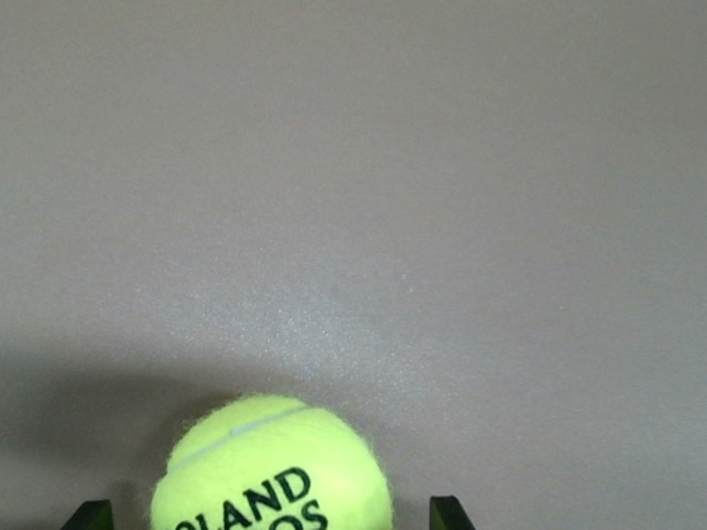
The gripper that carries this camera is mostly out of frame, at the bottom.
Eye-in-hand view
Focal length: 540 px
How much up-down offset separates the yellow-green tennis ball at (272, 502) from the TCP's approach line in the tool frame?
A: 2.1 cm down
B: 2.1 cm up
B: 2.1 cm up

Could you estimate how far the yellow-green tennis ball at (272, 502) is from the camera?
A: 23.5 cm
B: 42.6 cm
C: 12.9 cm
C: 12.9 cm

